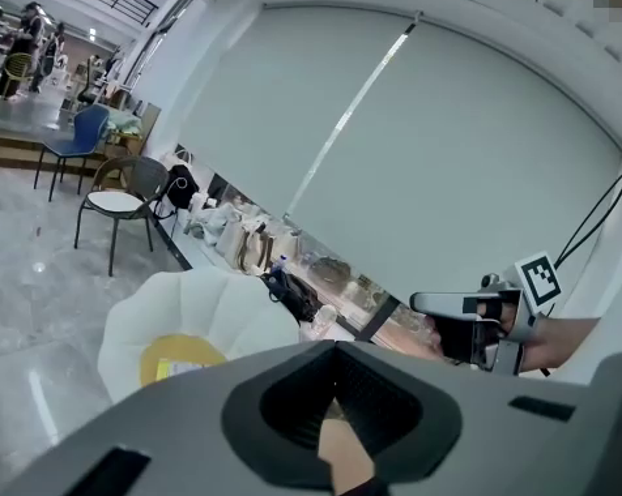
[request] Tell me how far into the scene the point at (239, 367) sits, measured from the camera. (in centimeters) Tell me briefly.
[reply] The depth is 7.7 cm.
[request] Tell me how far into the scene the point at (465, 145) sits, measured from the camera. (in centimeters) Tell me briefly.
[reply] The depth is 78.3 cm.
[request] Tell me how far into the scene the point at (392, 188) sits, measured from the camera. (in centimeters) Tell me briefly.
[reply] The depth is 96.9 cm.
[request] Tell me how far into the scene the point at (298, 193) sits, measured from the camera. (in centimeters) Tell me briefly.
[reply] The depth is 121.5 cm.
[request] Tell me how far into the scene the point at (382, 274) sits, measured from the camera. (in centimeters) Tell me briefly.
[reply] The depth is 101.3 cm.
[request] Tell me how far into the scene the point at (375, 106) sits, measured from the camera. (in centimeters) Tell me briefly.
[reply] The depth is 97.9 cm.
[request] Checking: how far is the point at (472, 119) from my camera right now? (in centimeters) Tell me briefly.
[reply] I'd say 75.0 cm.
